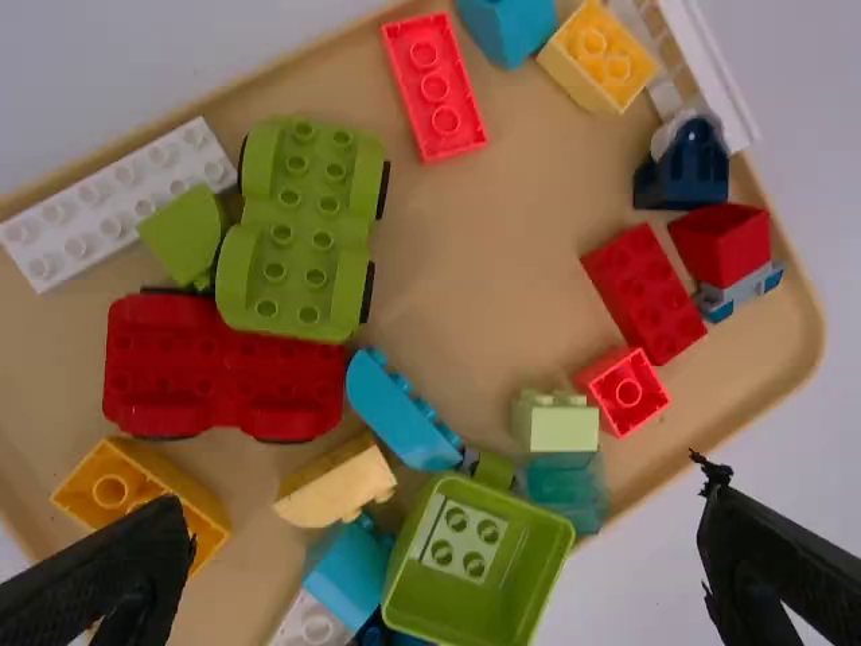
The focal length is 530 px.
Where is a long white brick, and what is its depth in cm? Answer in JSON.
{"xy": [119, 202], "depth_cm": 22.1}
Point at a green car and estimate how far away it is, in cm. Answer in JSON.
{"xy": [297, 230], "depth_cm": 21.3}
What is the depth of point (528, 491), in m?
0.250
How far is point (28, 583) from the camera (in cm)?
6.3
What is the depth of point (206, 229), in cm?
20.5
